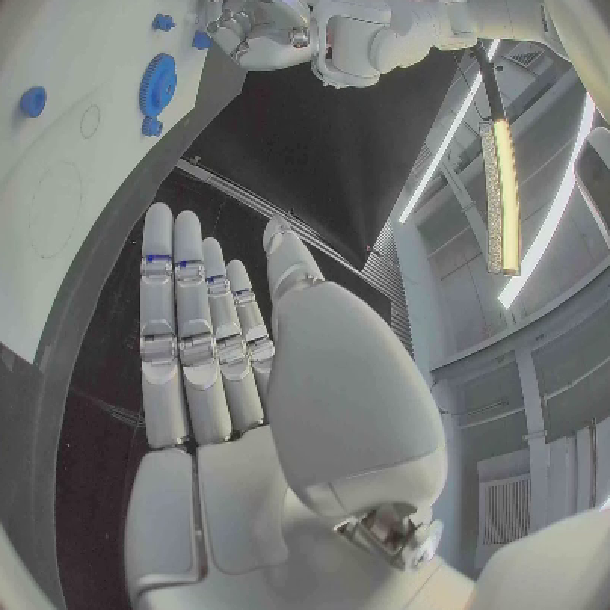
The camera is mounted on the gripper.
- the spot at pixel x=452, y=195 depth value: 99.5 in.
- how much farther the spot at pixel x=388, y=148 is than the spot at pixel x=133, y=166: 35.8 in.
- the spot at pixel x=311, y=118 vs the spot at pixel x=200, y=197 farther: The spot at pixel x=311, y=118.
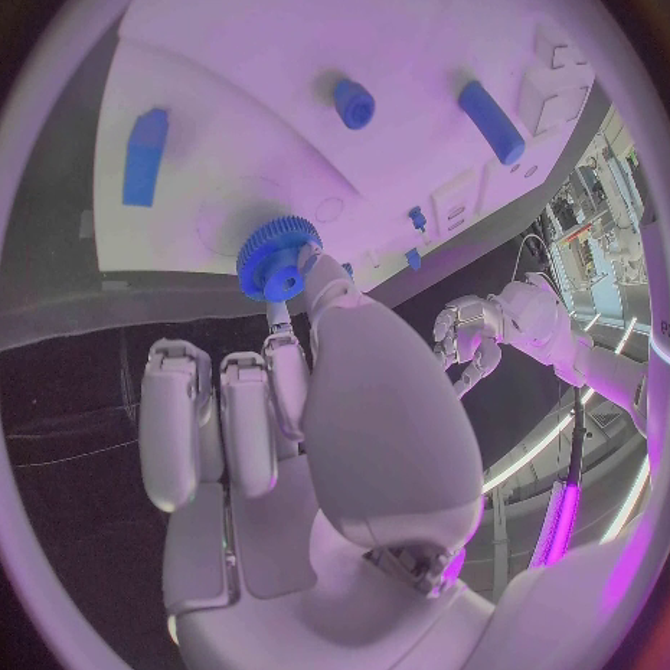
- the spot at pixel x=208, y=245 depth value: 4.5 in.
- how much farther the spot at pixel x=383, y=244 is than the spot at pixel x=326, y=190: 4.5 in.
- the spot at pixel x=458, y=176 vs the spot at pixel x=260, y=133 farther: The spot at pixel x=458, y=176.
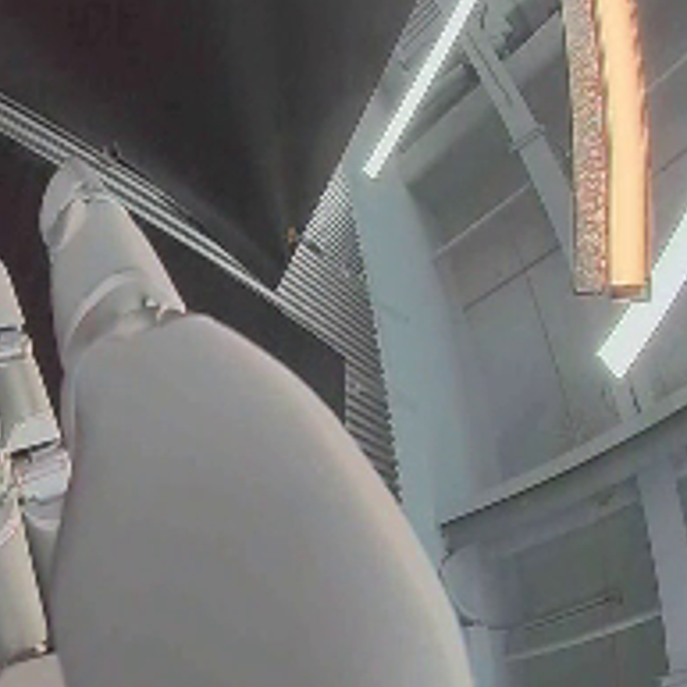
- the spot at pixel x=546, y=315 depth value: 113.4 in.
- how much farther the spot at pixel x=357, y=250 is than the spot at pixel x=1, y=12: 57.1 in.
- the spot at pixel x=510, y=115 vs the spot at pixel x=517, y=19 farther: The spot at pixel x=517, y=19.
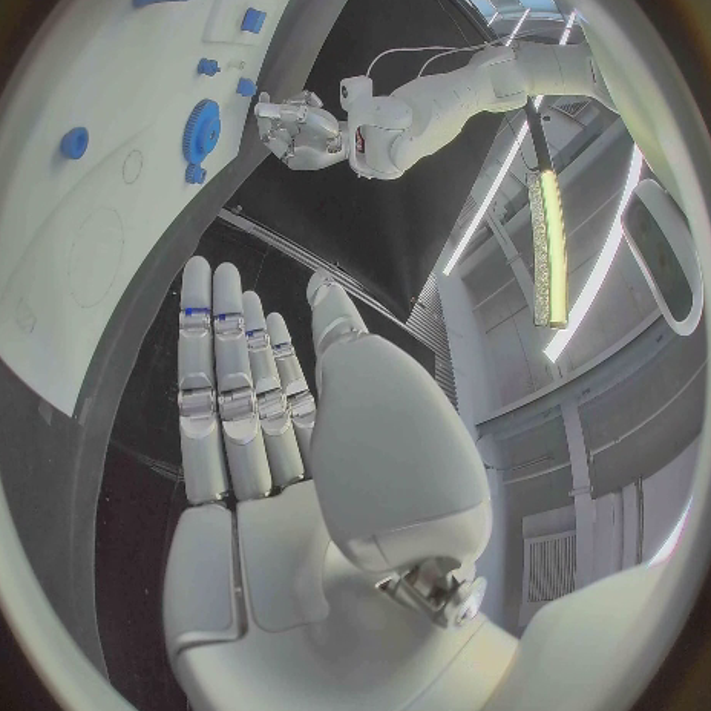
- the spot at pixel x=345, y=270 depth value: 48.4 in.
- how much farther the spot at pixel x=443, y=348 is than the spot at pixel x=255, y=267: 39.4 in.
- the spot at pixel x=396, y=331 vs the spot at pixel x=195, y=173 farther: The spot at pixel x=396, y=331.
